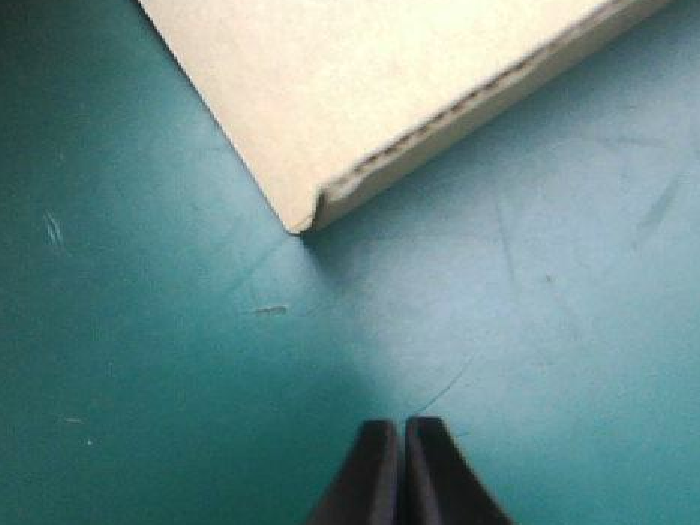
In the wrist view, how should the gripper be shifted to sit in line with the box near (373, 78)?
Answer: Left by 0.2 inches; up by 2.1 inches.
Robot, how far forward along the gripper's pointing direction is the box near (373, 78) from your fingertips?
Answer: 3.2 inches.
